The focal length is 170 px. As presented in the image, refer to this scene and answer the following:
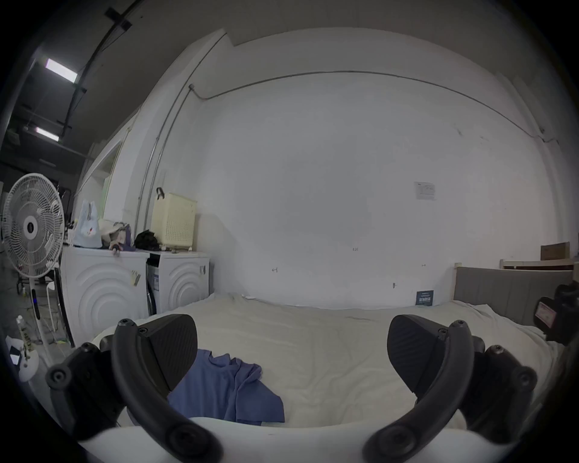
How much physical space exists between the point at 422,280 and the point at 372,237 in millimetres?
588

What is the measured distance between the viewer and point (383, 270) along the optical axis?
1.197m

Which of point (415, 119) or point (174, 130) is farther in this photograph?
point (174, 130)

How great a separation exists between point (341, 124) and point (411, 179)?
0.852 metres

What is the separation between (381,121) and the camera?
4.381 feet

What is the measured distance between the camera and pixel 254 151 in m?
1.614

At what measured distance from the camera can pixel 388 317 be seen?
891 millimetres

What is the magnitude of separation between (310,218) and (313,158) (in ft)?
1.827

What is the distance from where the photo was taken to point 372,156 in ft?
4.340

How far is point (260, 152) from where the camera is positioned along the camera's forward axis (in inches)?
62.76

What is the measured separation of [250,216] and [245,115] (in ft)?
4.301

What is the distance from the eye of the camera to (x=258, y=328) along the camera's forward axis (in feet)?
2.558

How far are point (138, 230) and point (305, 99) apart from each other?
2372 millimetres

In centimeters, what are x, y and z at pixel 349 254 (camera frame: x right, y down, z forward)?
(46.0, 17.8, 127.9)

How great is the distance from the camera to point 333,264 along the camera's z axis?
1297 mm

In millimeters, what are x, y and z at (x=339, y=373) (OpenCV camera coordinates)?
(167, 477, 435)

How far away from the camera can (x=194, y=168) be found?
1.815m

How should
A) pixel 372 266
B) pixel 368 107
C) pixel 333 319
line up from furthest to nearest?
1. pixel 368 107
2. pixel 372 266
3. pixel 333 319

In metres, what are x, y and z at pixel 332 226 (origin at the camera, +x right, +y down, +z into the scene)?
(0.337, -0.047, 1.341)

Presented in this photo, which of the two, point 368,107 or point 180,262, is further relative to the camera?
point 368,107

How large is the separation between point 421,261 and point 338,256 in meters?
0.723

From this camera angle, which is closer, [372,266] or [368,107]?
[372,266]

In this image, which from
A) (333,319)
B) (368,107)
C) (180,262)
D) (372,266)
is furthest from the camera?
(368,107)
